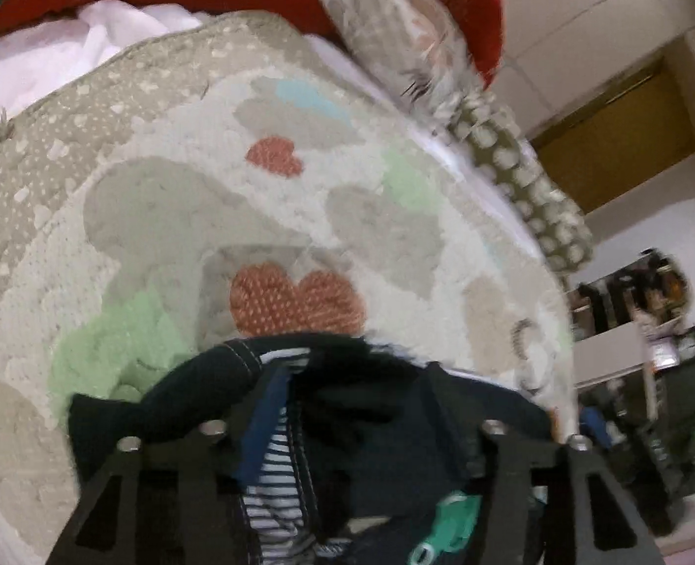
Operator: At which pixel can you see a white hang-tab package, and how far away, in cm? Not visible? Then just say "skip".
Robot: skip
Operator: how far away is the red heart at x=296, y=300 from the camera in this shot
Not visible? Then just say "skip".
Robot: 18.6cm, roughly.
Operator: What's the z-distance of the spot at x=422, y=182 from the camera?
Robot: 31.6cm.
